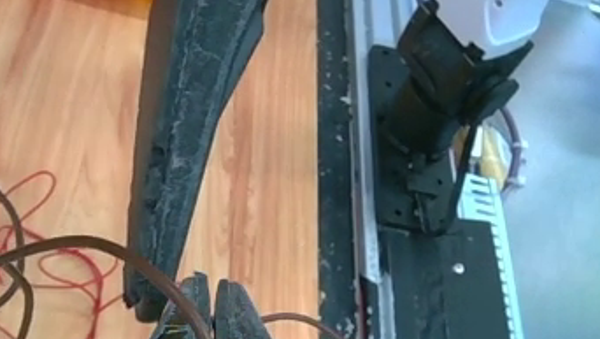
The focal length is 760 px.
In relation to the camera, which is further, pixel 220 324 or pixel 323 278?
pixel 323 278

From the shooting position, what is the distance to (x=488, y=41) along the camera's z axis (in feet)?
1.777

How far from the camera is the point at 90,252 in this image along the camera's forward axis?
1.714ft

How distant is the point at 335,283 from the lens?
58.6 cm

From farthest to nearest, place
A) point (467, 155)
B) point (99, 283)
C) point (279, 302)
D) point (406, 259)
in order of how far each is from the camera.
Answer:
point (467, 155) > point (406, 259) > point (279, 302) > point (99, 283)

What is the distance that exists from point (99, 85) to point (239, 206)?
153 millimetres

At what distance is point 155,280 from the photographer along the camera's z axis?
0.114 metres

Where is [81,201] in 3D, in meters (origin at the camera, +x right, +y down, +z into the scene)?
(-0.161, 0.023, 0.543)

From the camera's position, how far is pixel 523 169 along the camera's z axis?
0.713 meters

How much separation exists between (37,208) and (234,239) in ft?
0.481

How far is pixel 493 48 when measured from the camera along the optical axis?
21.50 inches

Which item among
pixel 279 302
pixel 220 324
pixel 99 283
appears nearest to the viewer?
pixel 220 324

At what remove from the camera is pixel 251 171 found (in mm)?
613

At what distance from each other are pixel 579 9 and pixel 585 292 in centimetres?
37.9

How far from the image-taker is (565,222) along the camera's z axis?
0.694 metres

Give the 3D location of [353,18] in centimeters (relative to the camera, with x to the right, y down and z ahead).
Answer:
(5.0, -14.7, 76.3)

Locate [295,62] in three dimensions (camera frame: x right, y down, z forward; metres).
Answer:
(-0.006, -0.097, 0.701)

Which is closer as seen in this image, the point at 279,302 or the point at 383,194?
the point at 279,302

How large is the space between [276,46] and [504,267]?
0.912 feet

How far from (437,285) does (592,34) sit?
0.420 m

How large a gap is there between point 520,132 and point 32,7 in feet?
1.502

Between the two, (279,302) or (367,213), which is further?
(367,213)

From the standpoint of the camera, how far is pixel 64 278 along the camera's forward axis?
50.4 centimetres
